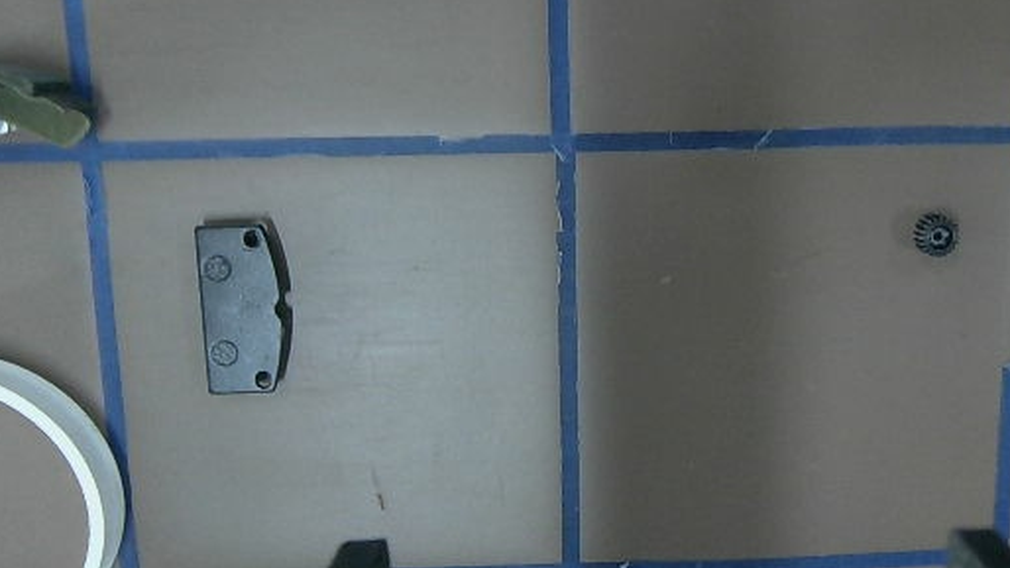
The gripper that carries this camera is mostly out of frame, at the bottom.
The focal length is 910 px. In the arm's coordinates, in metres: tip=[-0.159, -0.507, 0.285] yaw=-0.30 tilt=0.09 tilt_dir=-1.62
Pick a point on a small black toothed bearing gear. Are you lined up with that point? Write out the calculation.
Small black toothed bearing gear: pixel (936, 234)
Where the gripper would land: (601, 226)
Gap right in the picture ≈ 0.168 m
Gap up in the picture ≈ -0.008 m
Picture right, in the arm's axes = (cos(yaw), sin(yaw)) = (cos(-0.30), sin(-0.30)) = (0.955, -0.296)
Picture up, in the arm's axes = (-sin(yaw), cos(yaw)) = (0.296, 0.955)
Move = gap right * picture right + gap up * picture up = 0.168 * (0.955, -0.296) + (-0.008) * (0.296, 0.955) = (0.158, -0.057) m
Target = tip + move = (-0.159, -0.507) + (0.158, -0.057) = (-0.001, -0.564) m
Length of the move = sqrt(0.158^2 + (-0.057)^2) = 0.168 m
Lined up (within 0.02 m)? 0.168 >= 0.02, so no
